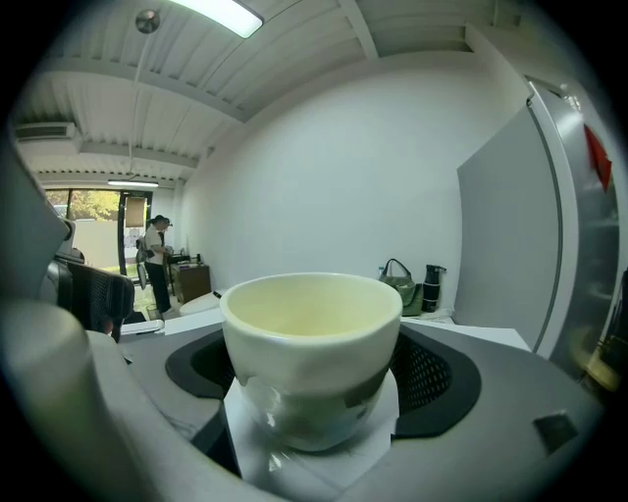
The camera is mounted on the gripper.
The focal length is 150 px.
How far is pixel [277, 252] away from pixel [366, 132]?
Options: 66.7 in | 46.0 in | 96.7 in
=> 46.0 in
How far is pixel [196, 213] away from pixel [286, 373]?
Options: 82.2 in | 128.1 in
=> 128.1 in
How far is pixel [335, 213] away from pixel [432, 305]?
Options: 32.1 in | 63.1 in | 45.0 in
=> 32.1 in
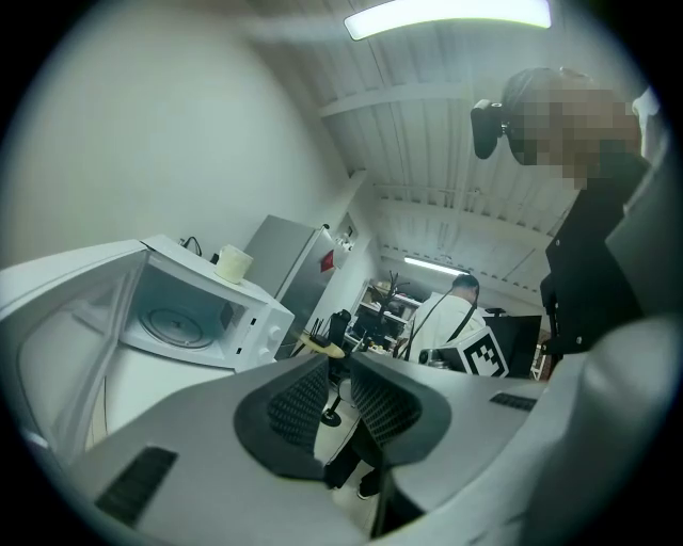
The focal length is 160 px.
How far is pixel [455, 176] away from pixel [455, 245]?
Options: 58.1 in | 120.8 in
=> 58.1 in
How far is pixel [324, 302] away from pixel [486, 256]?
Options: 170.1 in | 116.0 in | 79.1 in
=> 116.0 in
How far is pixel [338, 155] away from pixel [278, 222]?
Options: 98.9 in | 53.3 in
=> 53.3 in
